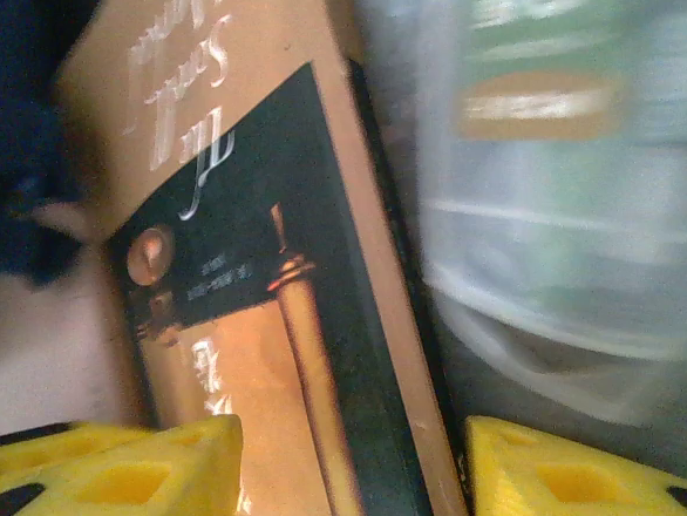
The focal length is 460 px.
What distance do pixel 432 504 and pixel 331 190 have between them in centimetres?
6.2

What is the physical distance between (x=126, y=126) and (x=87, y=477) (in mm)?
109

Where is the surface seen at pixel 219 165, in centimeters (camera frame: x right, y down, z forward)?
(-3.0, -2.3, 11.3)

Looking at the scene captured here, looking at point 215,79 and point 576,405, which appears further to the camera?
point 215,79

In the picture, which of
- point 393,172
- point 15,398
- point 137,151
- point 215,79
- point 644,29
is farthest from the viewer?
point 15,398

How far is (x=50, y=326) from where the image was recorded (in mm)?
177

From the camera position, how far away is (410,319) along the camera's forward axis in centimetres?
8.1

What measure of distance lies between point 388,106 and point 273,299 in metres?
0.049

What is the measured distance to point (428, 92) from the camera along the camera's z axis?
0.265 ft

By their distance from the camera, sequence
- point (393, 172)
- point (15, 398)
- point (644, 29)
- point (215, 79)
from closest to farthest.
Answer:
point (644, 29) → point (393, 172) → point (215, 79) → point (15, 398)

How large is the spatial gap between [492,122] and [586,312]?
32 millimetres

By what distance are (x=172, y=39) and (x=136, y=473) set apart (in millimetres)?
105

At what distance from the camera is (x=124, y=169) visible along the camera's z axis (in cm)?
14.6

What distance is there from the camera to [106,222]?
0.520 feet

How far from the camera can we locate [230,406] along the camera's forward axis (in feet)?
0.402

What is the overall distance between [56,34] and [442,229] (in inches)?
7.14

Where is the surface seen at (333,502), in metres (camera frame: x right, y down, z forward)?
(-0.002, 0.054, 0.100)

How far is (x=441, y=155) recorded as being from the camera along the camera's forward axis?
0.260 ft

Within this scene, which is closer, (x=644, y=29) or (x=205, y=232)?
(x=644, y=29)

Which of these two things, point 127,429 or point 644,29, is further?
point 127,429

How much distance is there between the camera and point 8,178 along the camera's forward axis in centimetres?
15.8

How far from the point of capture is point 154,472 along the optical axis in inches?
2.79

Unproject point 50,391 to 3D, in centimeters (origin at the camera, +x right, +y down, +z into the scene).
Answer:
(-11.5, 5.3, 18.0)
